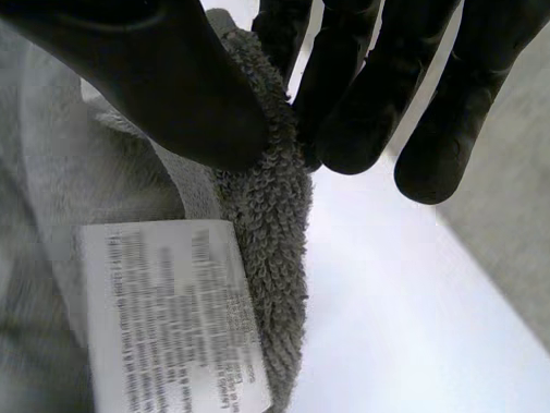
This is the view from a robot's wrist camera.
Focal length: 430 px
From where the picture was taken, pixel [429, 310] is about 54 centimeters away.
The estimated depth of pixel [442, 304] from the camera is 55 centimeters.
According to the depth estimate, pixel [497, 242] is 63 centimeters from the camera.
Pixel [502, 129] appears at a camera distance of 59 centimeters.
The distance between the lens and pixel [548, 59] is 54 centimeters.
